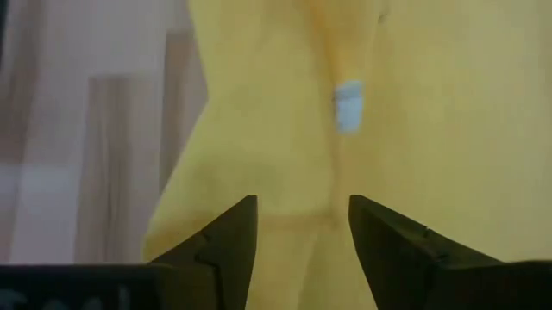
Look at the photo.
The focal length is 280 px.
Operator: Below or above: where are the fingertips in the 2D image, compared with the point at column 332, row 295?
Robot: above
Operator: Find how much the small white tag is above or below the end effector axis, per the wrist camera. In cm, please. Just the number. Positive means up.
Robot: 3.1
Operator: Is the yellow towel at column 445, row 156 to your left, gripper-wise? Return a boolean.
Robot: false
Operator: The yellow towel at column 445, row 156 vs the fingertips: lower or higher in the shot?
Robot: higher
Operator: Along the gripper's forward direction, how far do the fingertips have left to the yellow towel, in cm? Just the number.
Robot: 4.2
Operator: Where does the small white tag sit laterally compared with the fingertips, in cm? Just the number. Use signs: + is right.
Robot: 2.8
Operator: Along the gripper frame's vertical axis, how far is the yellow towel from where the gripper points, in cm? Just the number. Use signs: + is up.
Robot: 0.4
